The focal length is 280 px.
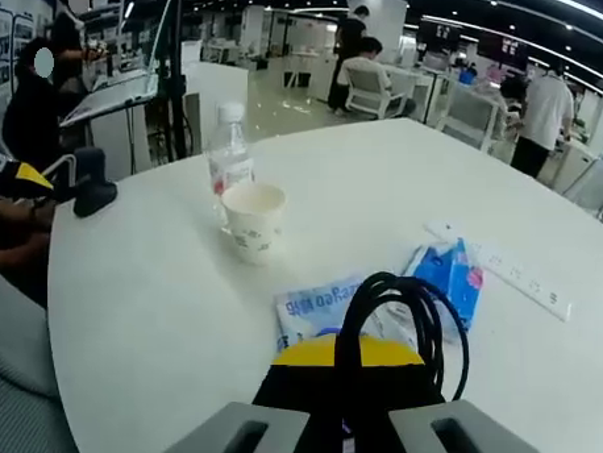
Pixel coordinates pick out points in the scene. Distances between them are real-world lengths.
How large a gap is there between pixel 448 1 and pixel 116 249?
669.7 cm

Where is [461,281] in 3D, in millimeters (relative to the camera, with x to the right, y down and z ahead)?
(204, 73, 312)

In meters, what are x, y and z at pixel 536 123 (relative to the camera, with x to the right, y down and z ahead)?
(1.952, -0.886, 1.604)

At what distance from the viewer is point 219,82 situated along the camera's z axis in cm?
179.9

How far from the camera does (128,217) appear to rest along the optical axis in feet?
1.327

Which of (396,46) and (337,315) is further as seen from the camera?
(396,46)

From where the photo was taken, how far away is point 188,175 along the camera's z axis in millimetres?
517

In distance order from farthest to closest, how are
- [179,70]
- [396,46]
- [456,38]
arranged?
1. [396,46]
2. [456,38]
3. [179,70]

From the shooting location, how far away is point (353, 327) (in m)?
0.119

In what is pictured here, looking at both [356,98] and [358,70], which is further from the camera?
[356,98]

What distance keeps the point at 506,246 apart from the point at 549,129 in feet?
7.295

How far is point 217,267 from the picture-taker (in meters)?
0.340

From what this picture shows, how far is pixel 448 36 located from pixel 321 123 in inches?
77.78

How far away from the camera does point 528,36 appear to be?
10.304 feet

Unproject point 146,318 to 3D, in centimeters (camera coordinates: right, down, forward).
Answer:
(-17.9, 10.3, 26.9)

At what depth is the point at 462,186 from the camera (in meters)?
0.562

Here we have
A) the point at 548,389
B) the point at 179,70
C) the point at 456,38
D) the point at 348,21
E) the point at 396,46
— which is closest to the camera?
the point at 548,389

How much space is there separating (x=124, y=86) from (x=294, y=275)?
2.167ft

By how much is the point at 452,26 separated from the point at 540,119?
1.712 meters

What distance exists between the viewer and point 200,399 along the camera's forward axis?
0.682 ft

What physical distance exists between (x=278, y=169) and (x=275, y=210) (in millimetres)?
264

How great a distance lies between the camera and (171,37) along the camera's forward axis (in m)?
0.589

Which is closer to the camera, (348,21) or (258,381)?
(258,381)
